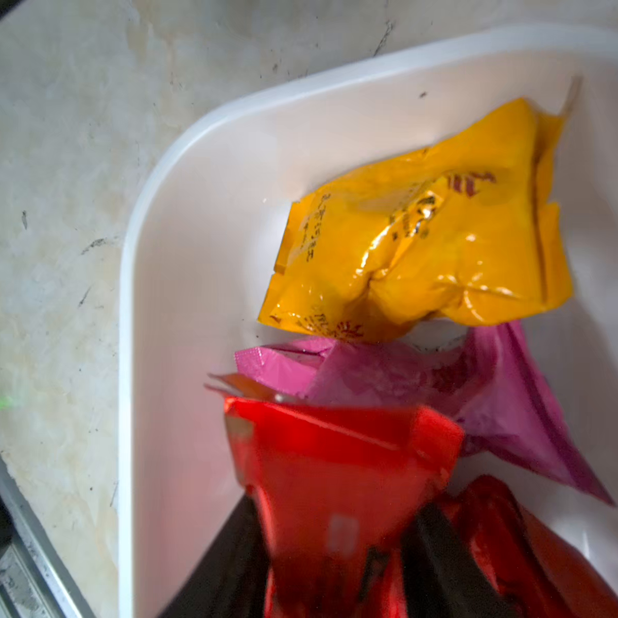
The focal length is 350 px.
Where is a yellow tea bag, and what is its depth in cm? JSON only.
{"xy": [428, 235], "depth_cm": 9.3}
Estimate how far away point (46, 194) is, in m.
0.218
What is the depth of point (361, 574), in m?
0.068
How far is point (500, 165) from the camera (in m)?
0.088
